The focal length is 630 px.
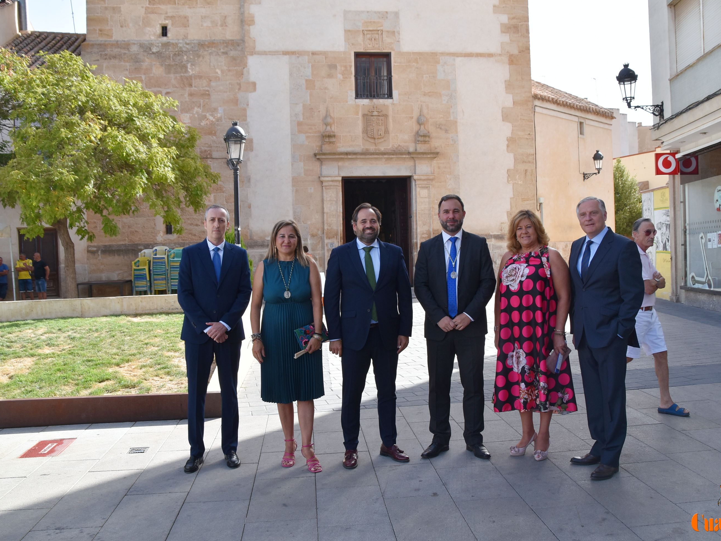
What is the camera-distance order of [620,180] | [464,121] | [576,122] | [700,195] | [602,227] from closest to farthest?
[602,227]
[700,195]
[464,121]
[576,122]
[620,180]

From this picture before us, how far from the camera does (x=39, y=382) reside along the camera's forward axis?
730cm

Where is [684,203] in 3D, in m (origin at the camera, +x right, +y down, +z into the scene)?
(7.30, -1.51, 13.89)

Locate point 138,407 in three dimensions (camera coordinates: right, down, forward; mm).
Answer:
(-2105, 1303, 6019)

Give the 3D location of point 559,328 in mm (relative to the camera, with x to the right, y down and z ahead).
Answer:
(1430, 419, 4453)

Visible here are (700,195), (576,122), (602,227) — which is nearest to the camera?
(602,227)

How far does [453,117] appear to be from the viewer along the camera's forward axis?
62.5 ft

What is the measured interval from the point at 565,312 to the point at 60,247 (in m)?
18.3

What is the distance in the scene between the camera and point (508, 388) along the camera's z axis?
4590mm

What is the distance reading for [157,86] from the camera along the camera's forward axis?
18.4 m

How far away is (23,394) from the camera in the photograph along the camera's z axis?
6.81 metres

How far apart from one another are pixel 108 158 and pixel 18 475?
11.6 meters

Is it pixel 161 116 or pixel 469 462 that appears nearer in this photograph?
pixel 469 462

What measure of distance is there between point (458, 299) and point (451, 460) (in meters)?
1.19

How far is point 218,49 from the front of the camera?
18.4 meters

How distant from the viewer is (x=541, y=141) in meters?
24.2

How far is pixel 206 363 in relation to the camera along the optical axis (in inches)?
189

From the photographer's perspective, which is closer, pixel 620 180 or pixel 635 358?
pixel 635 358

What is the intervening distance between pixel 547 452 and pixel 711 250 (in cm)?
1027

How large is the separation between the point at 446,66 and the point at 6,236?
43.2 feet

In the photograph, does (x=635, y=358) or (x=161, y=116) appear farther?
(x=161, y=116)

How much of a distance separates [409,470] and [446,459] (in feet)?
1.12

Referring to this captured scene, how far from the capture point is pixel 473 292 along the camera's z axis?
15.4ft
